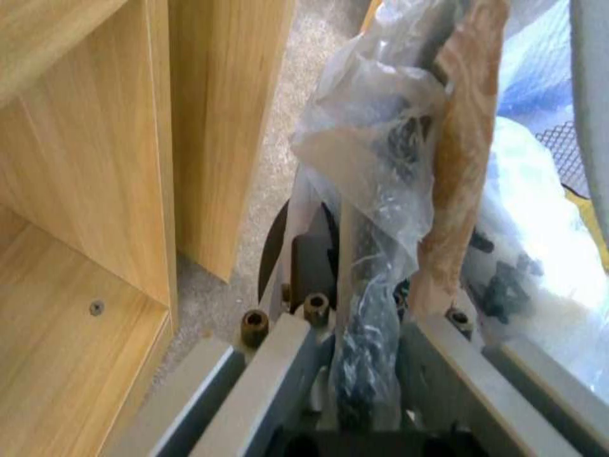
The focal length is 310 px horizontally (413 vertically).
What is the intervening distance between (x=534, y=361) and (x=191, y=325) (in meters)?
0.467

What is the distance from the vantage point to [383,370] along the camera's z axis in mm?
96

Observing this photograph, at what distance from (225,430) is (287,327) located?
0.102ft

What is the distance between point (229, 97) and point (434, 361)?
25.3cm

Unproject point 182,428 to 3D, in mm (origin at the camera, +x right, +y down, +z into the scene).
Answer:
(-26, 32, 67)

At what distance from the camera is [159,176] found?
0.711 feet

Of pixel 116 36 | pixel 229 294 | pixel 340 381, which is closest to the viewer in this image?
pixel 340 381

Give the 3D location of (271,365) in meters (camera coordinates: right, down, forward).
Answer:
(-0.008, 0.026, 0.080)

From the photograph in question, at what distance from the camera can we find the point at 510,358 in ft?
0.261

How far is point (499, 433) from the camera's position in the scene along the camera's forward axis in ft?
0.209

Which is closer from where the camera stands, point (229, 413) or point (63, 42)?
point (229, 413)

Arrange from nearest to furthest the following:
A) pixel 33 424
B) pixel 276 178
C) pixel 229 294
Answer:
1. pixel 33 424
2. pixel 229 294
3. pixel 276 178

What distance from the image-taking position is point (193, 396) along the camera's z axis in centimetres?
7.1

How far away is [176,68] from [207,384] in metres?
0.268

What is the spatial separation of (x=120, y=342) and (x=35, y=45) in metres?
0.314

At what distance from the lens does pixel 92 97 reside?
0.628 ft

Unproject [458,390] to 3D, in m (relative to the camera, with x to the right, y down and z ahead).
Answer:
(0.038, 0.029, 0.075)

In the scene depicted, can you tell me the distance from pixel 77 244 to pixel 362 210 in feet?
1.248

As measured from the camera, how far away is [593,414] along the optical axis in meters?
0.065

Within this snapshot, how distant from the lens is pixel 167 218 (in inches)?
10.23

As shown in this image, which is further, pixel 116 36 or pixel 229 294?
pixel 229 294

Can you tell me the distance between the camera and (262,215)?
607 millimetres
